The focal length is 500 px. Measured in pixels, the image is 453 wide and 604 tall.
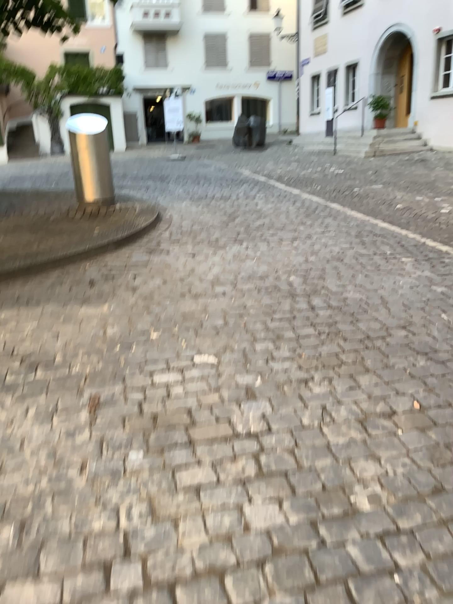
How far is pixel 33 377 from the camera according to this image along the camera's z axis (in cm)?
262

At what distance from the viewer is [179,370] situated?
274cm

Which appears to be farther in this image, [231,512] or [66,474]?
[66,474]

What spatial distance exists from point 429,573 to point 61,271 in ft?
11.5

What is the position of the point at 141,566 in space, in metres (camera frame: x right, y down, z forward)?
(-0.26, 0.84, 1.55)

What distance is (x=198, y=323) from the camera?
3.34 m

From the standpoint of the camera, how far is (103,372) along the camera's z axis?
269cm

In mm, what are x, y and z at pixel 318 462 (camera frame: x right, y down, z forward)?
(378, 679, 2035)

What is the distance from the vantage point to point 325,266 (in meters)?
4.57

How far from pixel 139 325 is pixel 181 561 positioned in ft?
6.17

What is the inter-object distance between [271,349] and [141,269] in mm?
1786

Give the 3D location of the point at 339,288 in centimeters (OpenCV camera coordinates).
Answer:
(93, -6, 405)

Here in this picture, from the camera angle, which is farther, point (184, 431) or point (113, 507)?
point (184, 431)

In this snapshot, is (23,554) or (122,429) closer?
(23,554)

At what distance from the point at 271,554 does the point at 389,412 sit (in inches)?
41.4

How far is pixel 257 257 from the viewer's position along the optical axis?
4.80m

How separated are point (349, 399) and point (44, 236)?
3.48 meters

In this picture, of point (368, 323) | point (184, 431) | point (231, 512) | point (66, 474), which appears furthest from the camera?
point (368, 323)

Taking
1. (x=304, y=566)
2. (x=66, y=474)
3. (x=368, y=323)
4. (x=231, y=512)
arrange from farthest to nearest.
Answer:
(x=368, y=323), (x=66, y=474), (x=231, y=512), (x=304, y=566)

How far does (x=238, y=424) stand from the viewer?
2.27 m

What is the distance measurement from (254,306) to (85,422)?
169 centimetres

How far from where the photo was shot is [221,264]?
4566 mm

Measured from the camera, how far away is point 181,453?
2.07 metres
